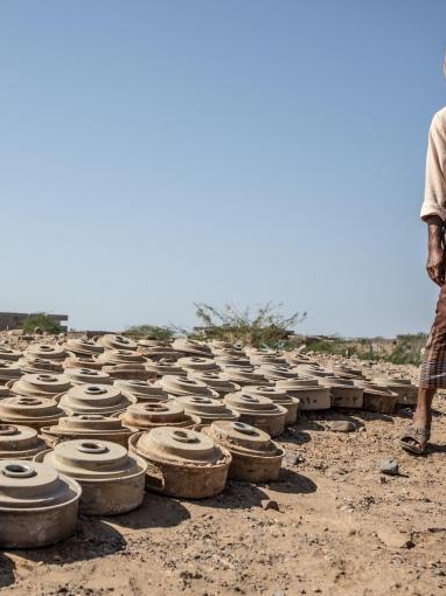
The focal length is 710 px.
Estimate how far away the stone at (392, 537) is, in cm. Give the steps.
Opposite edges: (376, 535), (413, 540)
Real span ≈ 17.3 cm
Apparent span = √((413 - 376)² + (540 - 535)²) = 37 px
Depth = focal length · real span / apparent span = 710 · 17.3 / 37 = 332.0 cm
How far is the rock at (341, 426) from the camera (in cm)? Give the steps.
Opposite edges: (326, 425), (357, 427)
Real span ≈ 24.3 cm
Apparent span = √((357 - 326)² + (427 - 425)²) = 31 px
Depth = focal length · real span / apparent span = 710 · 24.3 / 31 = 556.5 cm
